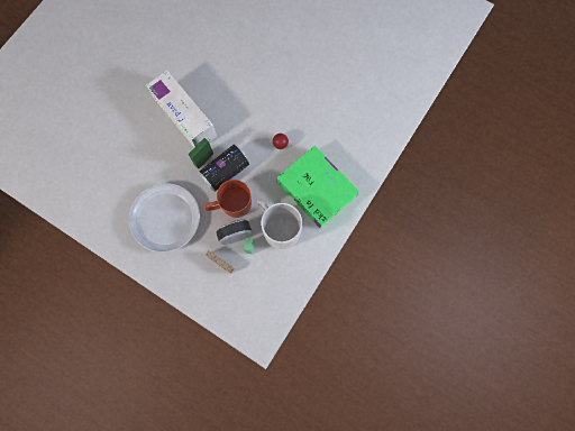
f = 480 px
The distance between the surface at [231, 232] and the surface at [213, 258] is 9 centimeters.
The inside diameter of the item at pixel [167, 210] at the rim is 17 centimeters.
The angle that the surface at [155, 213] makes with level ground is 0 degrees.
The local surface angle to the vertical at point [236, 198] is 90 degrees.
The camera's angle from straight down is 13 degrees.
